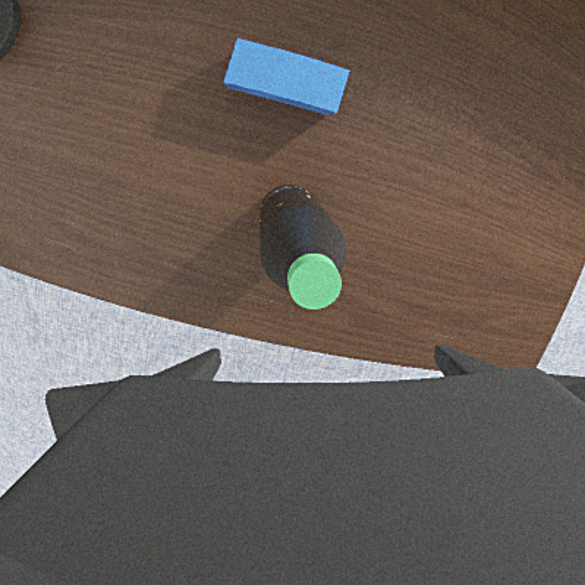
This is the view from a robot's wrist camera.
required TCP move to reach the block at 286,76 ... 32 mm left, 162 mm up, 211 mm forward
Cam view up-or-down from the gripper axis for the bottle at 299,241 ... Up
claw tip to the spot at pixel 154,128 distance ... 327 mm
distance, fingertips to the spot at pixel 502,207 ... 396 mm
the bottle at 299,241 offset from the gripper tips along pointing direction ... 122 mm
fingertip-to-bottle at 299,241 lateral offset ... 15 mm left
